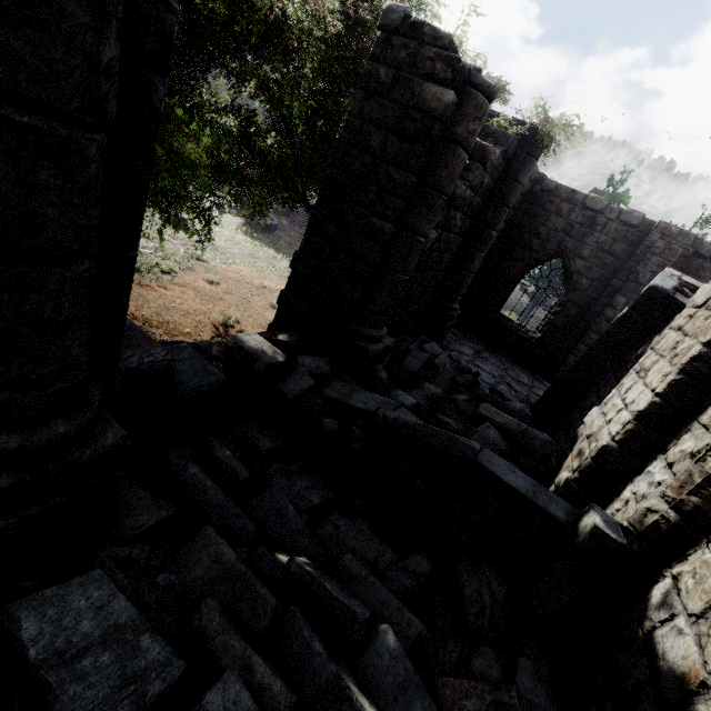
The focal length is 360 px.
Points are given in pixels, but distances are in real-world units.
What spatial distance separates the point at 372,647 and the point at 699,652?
219cm

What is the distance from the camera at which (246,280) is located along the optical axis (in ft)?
38.9

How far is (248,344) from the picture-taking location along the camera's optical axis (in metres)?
5.03

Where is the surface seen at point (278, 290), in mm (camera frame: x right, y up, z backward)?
(-2705, 2277, -12453)

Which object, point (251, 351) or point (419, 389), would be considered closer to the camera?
point (251, 351)

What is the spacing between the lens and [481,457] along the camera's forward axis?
3883 millimetres

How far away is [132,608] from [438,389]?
532 cm

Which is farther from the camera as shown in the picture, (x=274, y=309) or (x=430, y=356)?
(x=274, y=309)

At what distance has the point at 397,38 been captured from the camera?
14.5ft

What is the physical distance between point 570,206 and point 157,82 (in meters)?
14.0

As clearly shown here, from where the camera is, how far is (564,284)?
13.0 meters

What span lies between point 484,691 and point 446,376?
5.33 metres

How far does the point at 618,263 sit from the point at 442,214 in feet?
28.2

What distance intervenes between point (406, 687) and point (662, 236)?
13996 mm

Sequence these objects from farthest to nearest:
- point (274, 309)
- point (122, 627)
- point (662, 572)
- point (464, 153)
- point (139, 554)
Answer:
point (274, 309) → point (464, 153) → point (662, 572) → point (139, 554) → point (122, 627)

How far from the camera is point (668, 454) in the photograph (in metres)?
3.58

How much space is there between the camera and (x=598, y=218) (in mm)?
12000

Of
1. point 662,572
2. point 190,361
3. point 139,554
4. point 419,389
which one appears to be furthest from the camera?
point 419,389

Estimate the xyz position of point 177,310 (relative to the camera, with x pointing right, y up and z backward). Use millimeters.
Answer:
(-4126, 1041, -8227)

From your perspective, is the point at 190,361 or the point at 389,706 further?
the point at 190,361

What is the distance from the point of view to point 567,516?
359cm

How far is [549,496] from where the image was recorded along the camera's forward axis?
3.78 m

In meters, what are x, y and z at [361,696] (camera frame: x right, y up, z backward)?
(0.04, -2.06, -2.15)
